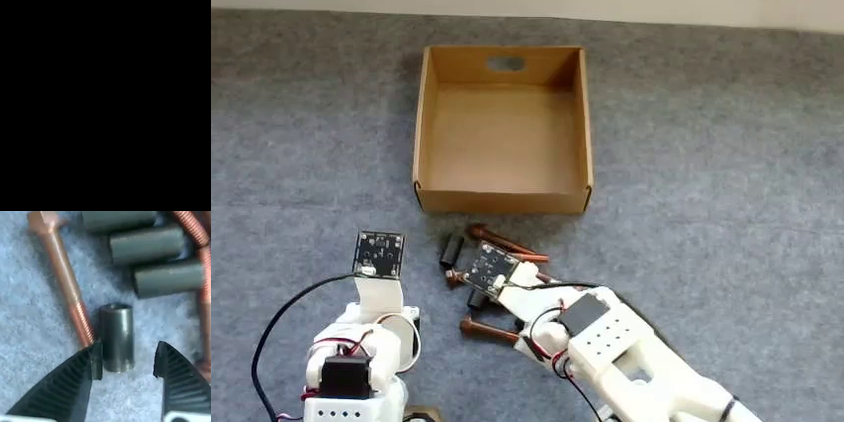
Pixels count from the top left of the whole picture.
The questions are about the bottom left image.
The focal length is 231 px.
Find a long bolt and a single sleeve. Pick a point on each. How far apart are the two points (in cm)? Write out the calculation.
Long bolt: pixel (63, 272), depth ≈ 11.0 cm
Single sleeve: pixel (117, 333), depth ≈ 11.7 cm
Difference in the image plane ≈ 3.9 cm
Depth difference = 11.7 - 11.0 = 0.7 cm
Distance = √(difference in the image plane² + depth difference²) = √(3.9² + 0.7²) = 4.0 cm
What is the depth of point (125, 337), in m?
0.12
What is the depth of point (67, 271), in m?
0.11
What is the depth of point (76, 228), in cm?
11.2
